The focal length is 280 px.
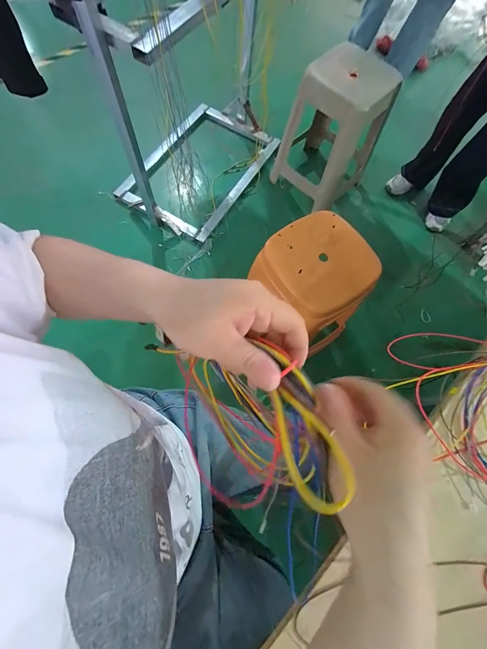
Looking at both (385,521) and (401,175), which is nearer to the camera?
(385,521)

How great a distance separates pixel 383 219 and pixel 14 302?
1.395 meters

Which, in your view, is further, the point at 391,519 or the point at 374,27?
the point at 374,27

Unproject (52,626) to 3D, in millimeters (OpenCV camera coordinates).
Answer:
(-101, 160, 146)

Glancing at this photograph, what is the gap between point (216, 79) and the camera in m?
1.259

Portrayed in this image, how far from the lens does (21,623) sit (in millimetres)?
136

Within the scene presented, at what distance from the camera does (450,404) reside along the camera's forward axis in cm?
39.1

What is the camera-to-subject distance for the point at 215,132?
55.77 inches

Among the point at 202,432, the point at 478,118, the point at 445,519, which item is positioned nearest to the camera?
the point at 445,519

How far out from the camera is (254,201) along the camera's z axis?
1.333 meters

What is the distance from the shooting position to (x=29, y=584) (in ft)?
0.472

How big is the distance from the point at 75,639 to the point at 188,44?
1431mm

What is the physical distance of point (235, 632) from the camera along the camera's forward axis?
1.413ft

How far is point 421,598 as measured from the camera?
0.134m

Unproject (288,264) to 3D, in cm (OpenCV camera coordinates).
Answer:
(11.9, -15.9, 73.5)

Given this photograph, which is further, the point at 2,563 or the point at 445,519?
the point at 445,519

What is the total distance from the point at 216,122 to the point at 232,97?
13.4 cm

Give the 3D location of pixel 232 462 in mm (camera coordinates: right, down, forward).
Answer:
(-20, 245, 491)

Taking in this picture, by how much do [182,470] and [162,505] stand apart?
0.134 metres

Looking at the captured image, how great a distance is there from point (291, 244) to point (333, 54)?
2.683ft

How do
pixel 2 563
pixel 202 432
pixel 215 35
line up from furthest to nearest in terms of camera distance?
pixel 215 35
pixel 202 432
pixel 2 563

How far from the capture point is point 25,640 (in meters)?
0.135

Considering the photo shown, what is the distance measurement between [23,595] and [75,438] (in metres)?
0.075
